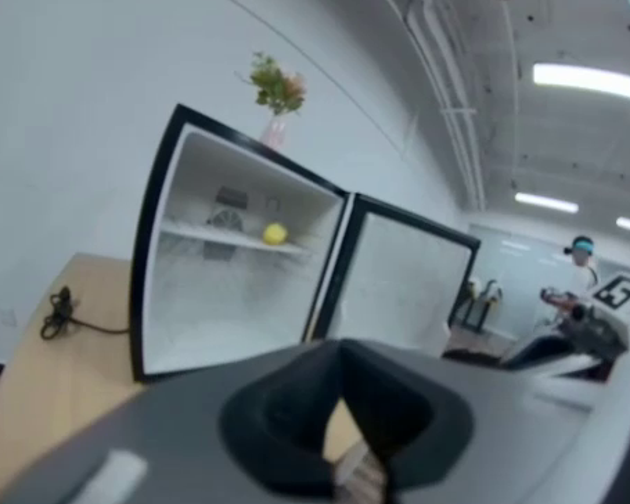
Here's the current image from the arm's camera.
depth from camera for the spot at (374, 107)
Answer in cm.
145.2
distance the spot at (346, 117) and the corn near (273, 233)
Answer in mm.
1293
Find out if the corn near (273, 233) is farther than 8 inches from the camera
Yes
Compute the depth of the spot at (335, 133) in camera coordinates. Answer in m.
1.277
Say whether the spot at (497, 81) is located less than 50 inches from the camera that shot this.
No
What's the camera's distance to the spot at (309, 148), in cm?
118.3
